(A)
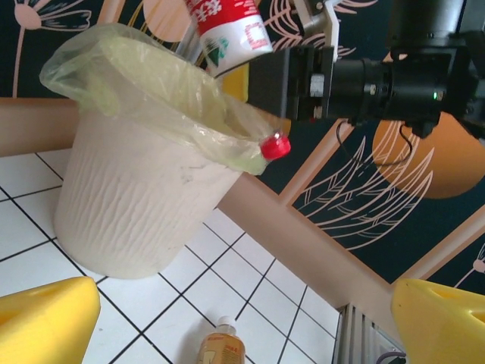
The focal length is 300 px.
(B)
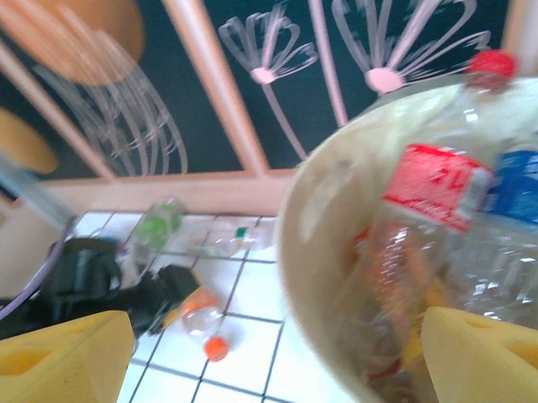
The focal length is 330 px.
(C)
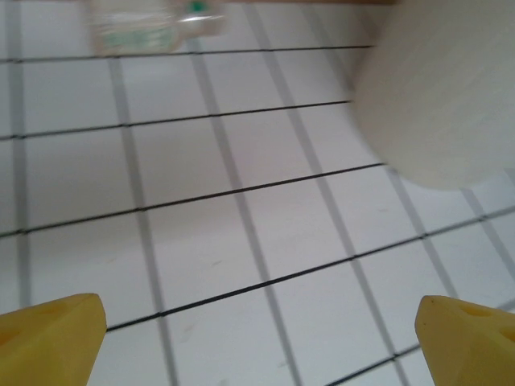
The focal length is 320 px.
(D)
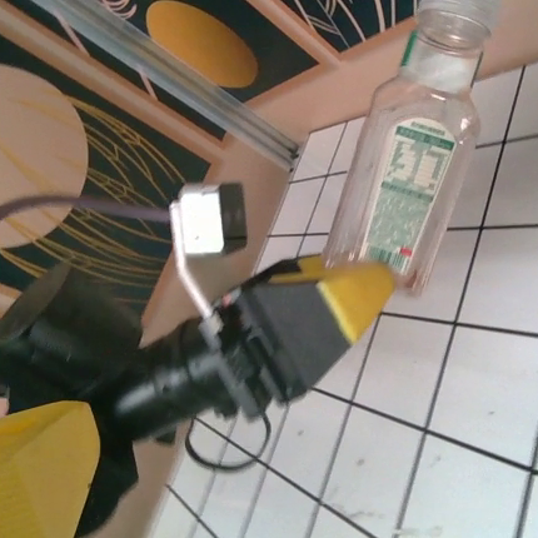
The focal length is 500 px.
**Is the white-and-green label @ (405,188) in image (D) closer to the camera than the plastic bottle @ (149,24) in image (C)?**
yep

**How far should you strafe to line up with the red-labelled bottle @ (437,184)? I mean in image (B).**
right: 0.109 m

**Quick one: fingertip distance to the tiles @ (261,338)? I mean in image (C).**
roughly 0.211 m

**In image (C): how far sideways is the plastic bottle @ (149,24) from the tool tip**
left: 0.123 m

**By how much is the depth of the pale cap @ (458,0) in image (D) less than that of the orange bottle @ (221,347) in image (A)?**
0.165 m

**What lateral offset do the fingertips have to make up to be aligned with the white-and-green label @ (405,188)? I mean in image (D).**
right: 0.044 m

